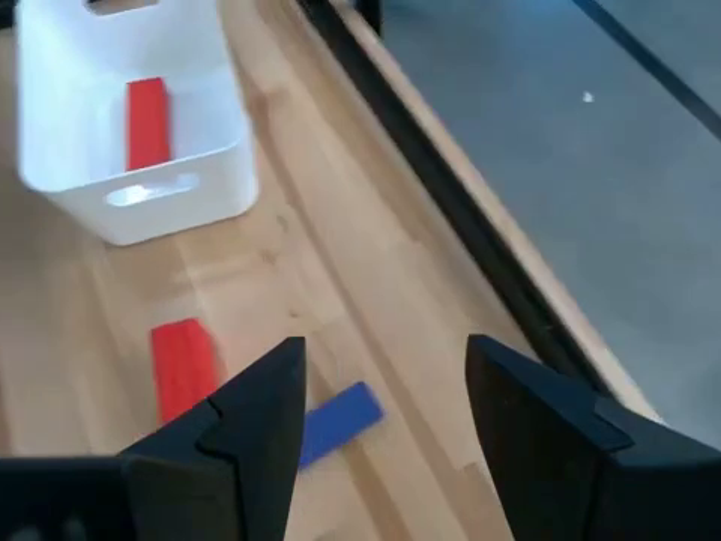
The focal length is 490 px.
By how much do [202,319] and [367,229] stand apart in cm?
13.4

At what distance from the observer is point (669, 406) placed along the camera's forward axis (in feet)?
3.88

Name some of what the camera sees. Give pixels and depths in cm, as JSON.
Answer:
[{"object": "red bar", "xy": [184, 370], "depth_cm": 28.3}, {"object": "purple bar", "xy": [340, 421], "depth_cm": 28.8}]

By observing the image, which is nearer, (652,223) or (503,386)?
(503,386)

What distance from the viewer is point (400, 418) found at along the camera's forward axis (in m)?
0.30

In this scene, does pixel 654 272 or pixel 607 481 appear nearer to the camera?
pixel 607 481

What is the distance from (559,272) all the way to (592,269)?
9.5 cm

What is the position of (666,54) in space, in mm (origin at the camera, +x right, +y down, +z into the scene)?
(1080, -763, 1739)

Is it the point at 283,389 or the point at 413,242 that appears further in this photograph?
the point at 413,242

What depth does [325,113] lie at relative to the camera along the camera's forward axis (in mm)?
409

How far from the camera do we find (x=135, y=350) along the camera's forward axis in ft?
1.04

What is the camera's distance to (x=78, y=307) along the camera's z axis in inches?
12.94

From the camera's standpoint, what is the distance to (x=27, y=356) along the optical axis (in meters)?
0.31

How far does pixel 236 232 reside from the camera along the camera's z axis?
0.36 metres

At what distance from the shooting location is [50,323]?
1.061 feet

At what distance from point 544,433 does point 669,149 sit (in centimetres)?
179.2

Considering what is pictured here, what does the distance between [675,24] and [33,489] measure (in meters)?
2.32

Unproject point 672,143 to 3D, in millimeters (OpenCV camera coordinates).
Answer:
(984, -402, 1557)
